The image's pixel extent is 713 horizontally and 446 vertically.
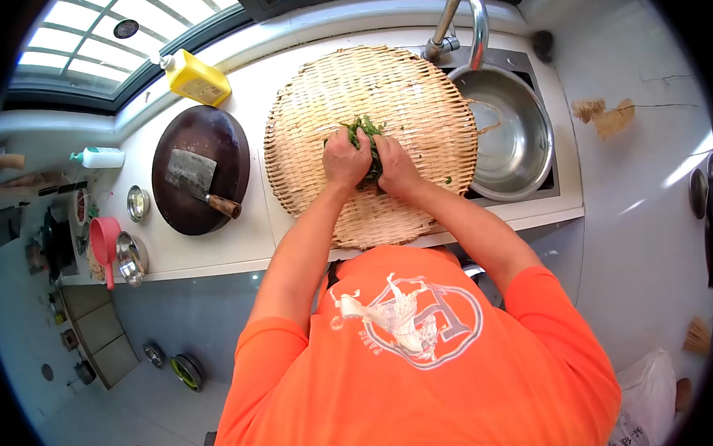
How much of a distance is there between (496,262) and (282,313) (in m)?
0.33

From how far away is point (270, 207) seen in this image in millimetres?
594

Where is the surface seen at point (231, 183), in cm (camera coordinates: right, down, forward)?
(-30.7, -10.0, 54.1)

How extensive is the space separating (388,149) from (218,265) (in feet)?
1.79

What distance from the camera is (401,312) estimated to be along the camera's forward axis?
281 millimetres

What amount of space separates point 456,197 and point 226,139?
1.780ft

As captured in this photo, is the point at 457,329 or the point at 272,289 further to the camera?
the point at 272,289

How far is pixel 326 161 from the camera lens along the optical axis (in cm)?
48.3

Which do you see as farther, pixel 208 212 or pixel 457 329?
pixel 208 212

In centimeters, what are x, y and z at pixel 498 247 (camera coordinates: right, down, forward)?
(21.7, 3.5, 32.7)

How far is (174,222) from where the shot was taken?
567 mm

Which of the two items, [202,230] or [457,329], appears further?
[202,230]

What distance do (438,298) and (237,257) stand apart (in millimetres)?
535

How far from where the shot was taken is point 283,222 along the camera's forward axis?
592mm

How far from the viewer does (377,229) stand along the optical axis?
0.56m

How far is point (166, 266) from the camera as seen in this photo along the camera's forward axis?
2.053 feet

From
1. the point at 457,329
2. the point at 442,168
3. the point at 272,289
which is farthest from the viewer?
the point at 442,168

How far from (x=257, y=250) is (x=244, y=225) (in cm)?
7.6

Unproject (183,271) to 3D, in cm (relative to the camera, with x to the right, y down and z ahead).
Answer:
(-55.3, 15.1, 62.7)

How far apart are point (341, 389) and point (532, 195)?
0.64 metres

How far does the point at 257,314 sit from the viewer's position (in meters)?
0.30

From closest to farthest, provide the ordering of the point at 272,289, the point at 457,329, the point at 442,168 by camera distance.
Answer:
the point at 457,329 < the point at 272,289 < the point at 442,168

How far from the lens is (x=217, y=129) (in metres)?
0.52
